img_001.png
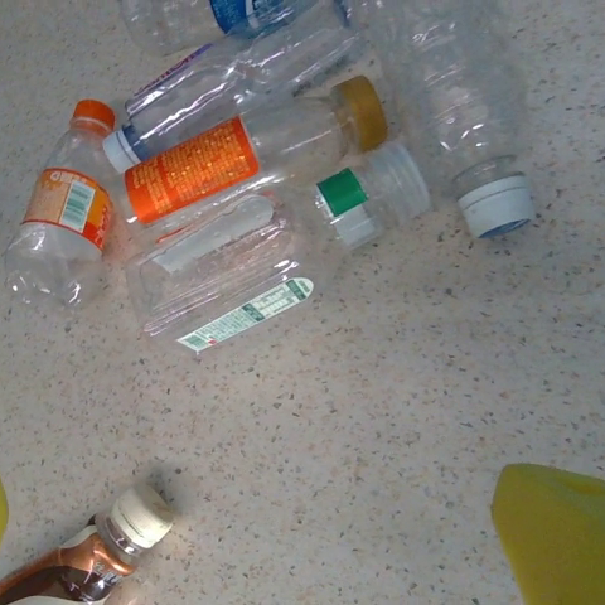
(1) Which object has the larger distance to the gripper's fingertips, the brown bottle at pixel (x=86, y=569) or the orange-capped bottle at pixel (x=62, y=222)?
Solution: the orange-capped bottle
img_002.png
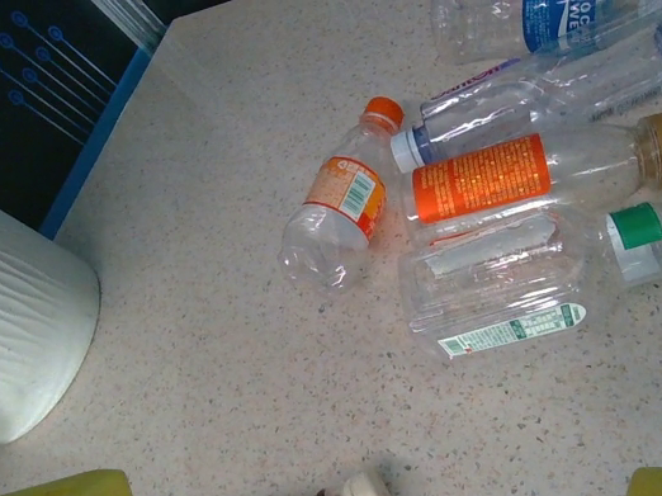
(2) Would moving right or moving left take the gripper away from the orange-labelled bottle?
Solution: left
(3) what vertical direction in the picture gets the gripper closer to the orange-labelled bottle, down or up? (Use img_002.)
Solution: up
